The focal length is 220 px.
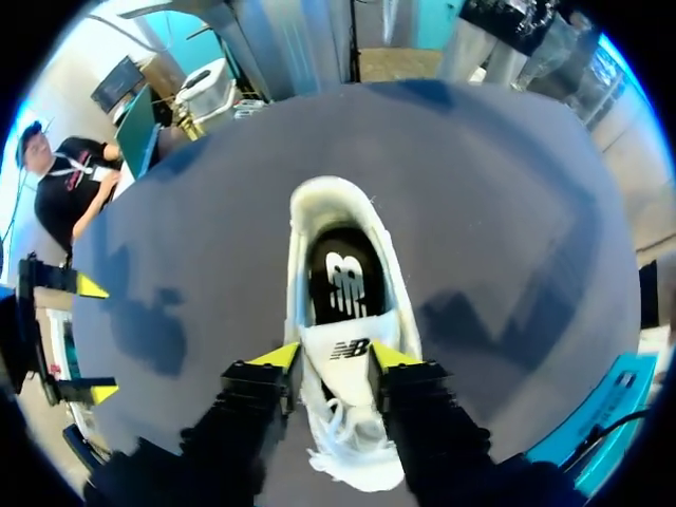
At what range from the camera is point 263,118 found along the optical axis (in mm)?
291

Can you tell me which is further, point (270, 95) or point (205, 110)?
point (205, 110)

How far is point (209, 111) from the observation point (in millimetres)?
1069

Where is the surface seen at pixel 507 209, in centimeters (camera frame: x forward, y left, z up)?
(22.0, -22.0, 6.3)

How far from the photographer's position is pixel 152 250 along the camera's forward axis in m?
0.268

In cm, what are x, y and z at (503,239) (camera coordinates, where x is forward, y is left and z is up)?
(21.5, -20.1, 2.3)

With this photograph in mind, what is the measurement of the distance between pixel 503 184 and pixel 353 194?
0.250 metres

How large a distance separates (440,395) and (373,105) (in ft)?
1.144

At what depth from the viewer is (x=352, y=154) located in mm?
257

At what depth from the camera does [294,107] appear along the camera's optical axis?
0.947 ft

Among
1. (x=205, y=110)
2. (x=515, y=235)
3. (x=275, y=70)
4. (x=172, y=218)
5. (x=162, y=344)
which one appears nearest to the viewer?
(x=515, y=235)

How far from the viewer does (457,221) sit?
226 millimetres

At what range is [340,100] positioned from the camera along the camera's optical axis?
0.281 meters

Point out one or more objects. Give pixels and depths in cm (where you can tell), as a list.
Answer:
- shoe (318,202): 12.3 cm
- raised tongue (340,346)
- black insole (343,279)

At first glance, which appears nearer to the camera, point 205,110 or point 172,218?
point 172,218

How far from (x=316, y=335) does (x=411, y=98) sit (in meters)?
0.354

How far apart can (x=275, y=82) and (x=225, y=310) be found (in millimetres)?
642

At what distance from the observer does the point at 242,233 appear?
0.252 m
